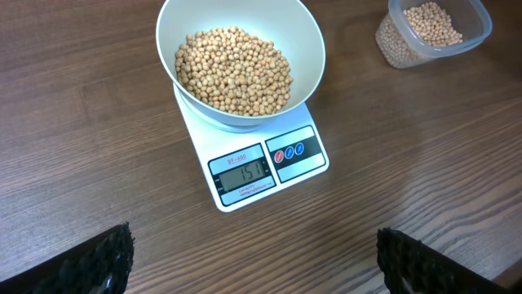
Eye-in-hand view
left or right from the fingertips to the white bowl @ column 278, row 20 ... right
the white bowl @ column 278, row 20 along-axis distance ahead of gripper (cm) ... 28
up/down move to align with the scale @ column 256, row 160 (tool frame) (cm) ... down: 8
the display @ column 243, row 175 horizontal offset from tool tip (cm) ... left: 2
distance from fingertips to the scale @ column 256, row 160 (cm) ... 22
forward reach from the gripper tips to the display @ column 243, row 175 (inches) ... 8
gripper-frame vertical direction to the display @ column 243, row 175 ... down
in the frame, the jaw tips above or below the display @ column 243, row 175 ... below
